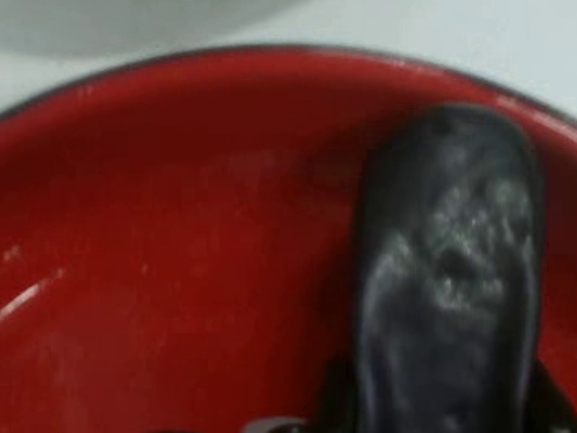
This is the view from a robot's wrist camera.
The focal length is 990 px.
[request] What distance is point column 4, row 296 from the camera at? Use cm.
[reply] approximately 24.1 cm
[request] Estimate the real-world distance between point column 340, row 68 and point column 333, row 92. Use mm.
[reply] approximately 6 mm
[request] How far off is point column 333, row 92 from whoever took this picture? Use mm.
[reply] approximately 222 mm
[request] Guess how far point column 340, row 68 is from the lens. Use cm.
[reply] approximately 21.9 cm
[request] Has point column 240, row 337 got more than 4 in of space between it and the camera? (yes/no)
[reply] yes
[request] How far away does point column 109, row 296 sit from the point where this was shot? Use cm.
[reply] approximately 24.4 cm
